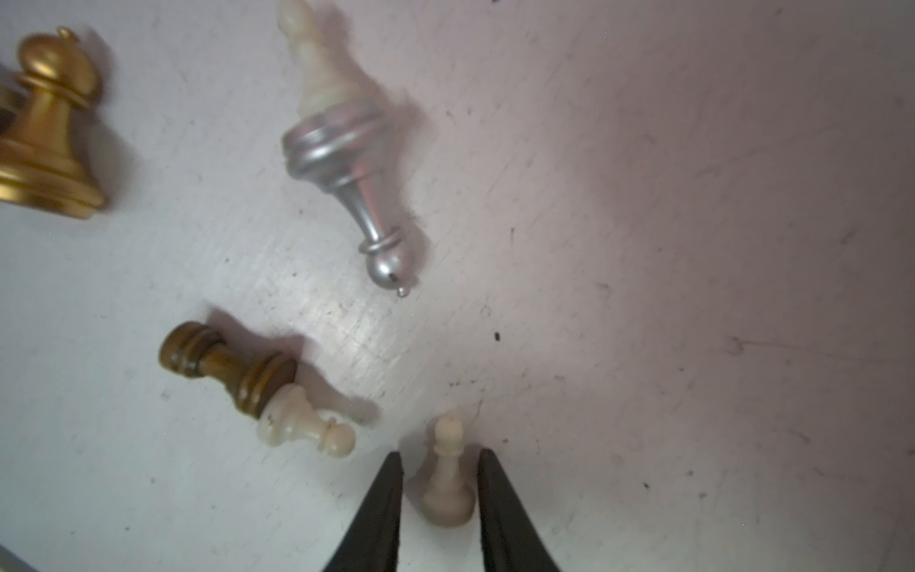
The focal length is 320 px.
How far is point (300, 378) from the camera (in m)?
0.096
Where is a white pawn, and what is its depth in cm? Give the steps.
Pixel: (290, 422)
Endpoints: (268, 402), (335, 456)
Size in pixels = sqrt((335 - 268)^2 + (456 - 402)^2) = 86 px
Actual size: about 2.2 cm
Distance = focal length * actual size / size in pixels = 320 * 2.2 / 86 = 8.2 cm
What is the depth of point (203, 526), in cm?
10.6
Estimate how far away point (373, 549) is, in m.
0.061
